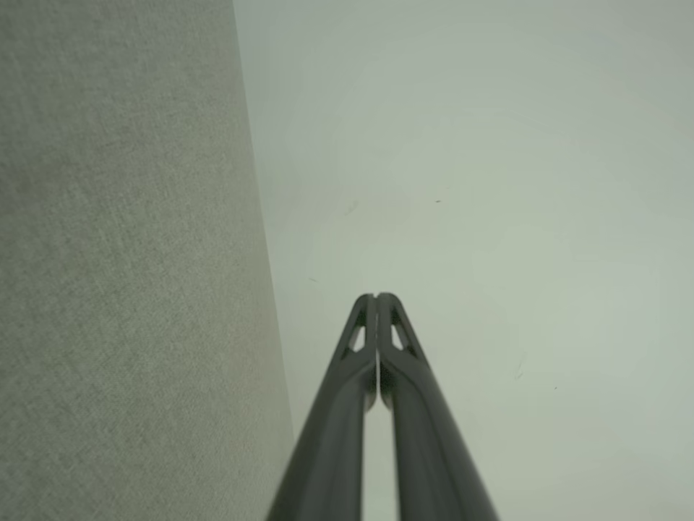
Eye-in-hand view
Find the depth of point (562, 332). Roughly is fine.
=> ~70 cm
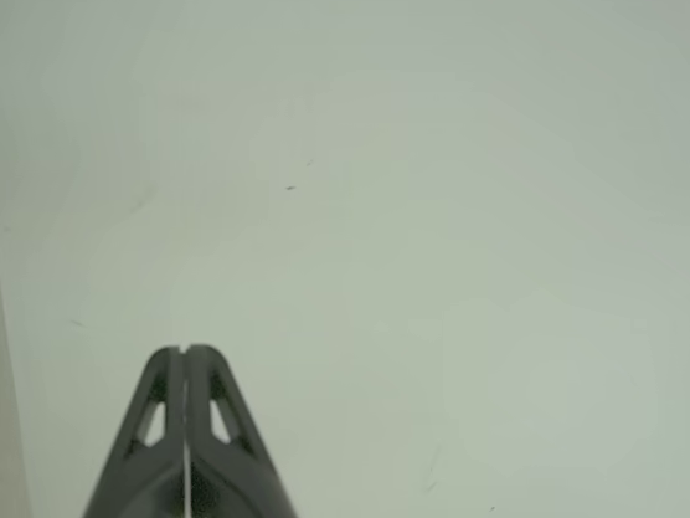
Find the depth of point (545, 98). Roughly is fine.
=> ~65 cm
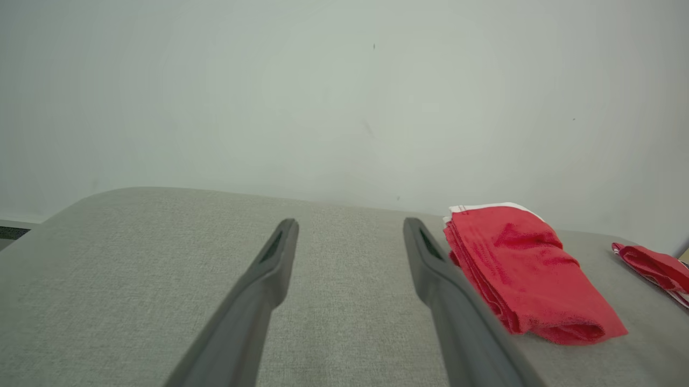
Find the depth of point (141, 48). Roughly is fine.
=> ~50 cm
